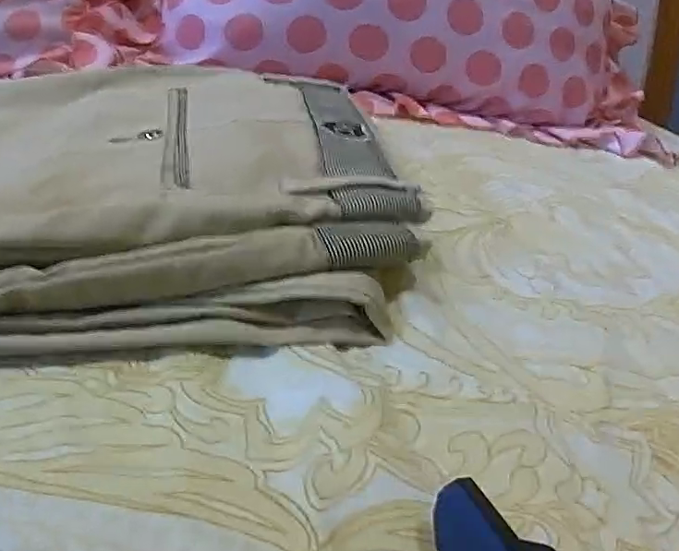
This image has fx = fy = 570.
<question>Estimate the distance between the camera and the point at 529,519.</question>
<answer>13 centimeters</answer>
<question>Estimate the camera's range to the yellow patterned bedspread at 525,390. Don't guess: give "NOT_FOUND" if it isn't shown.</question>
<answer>17 centimeters</answer>
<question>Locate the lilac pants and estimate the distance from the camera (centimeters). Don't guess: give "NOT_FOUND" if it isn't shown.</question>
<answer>NOT_FOUND</answer>
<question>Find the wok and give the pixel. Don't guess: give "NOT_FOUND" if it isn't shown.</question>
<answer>NOT_FOUND</answer>
